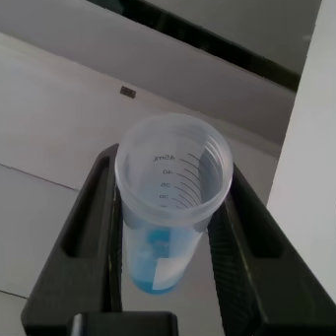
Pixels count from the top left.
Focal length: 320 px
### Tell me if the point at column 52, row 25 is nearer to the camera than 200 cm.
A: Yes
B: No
A: Yes

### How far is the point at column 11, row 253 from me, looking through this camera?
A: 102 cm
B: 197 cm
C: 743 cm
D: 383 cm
A: 102 cm

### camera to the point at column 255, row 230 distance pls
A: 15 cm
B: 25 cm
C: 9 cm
C: 9 cm

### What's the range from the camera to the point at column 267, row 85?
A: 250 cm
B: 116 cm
B: 116 cm

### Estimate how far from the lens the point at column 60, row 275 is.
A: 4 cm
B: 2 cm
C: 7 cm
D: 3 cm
C: 7 cm

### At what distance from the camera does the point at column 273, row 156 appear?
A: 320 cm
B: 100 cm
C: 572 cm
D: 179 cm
B: 100 cm

